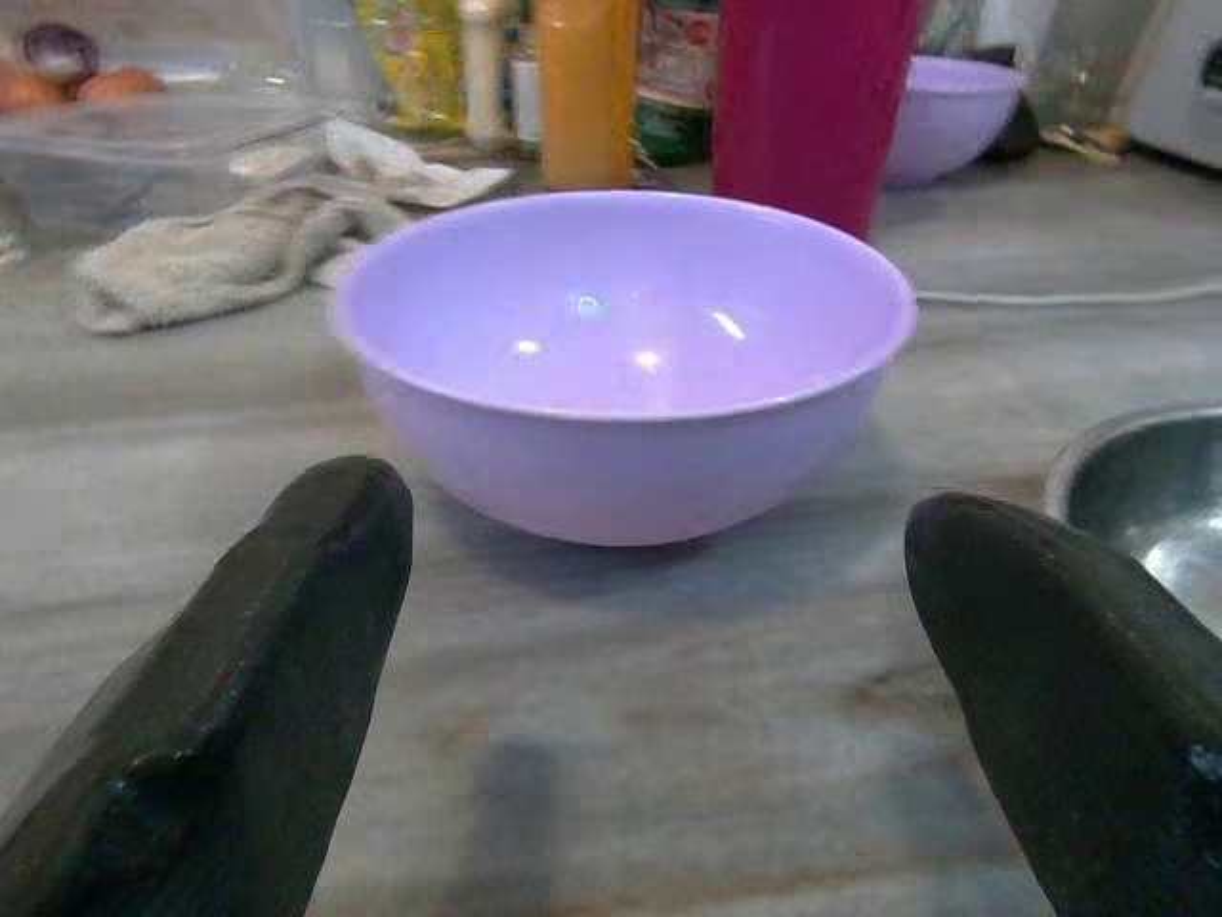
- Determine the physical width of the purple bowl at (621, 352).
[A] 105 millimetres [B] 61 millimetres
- [A] 105 millimetres
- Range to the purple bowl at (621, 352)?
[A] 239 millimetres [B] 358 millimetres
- [A] 239 millimetres
